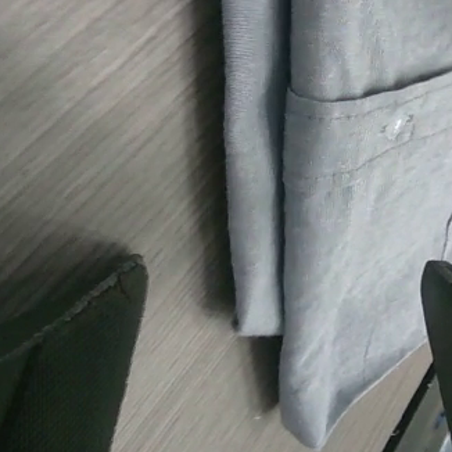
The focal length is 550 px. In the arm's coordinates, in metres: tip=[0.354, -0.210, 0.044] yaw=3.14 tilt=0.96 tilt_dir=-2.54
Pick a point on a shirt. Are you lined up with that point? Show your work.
Shirt: pixel (394, 71)
Where the gripper would land, going straight down: (206, 232)
Offset right in the picture ≈ 0.063 m
Offset up in the picture ≈ 0.044 m
Picture right, in the arm's axes = (cos(yaw), sin(yaw)) = (cos(3.14), sin(3.14)) = (-1.000, 0.002)
Picture up, in the arm's axes = (-sin(yaw), cos(yaw)) = (-0.002, -1.000)
Move = offset right × picture right + offset up × picture up = 0.063 × (-1.000, 0.002) + 0.044 × (-0.002, -1.000) = (-0.063, -0.044) m
New position = tip + move = (0.354, -0.210) + (-0.063, -0.044) = (0.291, -0.254) m
Length of the move = √((-0.063)² + (-0.044)²) = 0.077 m
Lined up (within 0.02 m)? 0.077 ≥ 0.02, so no
